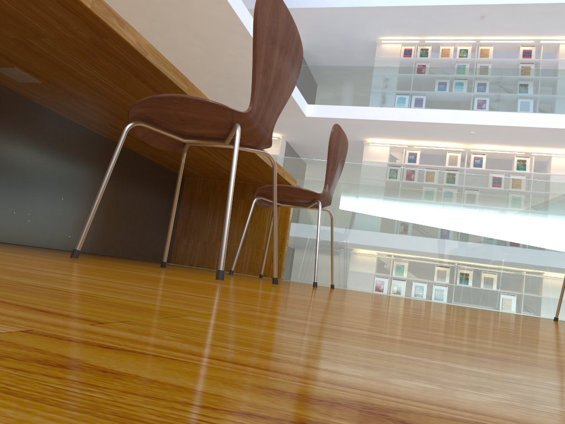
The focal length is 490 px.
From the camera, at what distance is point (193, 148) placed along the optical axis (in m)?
2.32

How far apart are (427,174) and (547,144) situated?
6.25 meters

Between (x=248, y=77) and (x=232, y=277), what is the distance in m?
6.19

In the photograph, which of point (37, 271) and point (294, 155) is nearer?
point (37, 271)

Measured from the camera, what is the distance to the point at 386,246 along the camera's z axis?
2891mm

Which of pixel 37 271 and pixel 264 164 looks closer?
pixel 37 271

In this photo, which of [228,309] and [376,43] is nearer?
[228,309]

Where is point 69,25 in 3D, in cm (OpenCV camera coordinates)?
(-53, -46, 121)

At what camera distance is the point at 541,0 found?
763 cm

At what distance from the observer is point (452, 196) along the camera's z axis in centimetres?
287

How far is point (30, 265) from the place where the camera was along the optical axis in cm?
51

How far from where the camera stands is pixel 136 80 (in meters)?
1.53

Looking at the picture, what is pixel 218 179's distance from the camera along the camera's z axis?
303cm

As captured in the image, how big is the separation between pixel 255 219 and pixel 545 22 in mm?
7577

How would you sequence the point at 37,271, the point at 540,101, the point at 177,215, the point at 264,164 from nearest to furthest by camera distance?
the point at 37,271
the point at 264,164
the point at 177,215
the point at 540,101

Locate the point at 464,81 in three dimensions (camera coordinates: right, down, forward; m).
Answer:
(2.93, -2.09, 7.86)

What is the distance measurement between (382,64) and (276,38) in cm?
878

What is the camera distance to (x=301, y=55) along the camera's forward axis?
1.43 m

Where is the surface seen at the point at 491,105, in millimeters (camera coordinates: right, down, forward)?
(3288, -1676, 7683)

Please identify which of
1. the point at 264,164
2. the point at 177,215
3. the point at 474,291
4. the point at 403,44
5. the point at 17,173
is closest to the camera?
the point at 17,173

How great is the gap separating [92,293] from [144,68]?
1.24m

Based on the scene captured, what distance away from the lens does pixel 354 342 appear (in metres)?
0.24

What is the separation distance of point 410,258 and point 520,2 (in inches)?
265
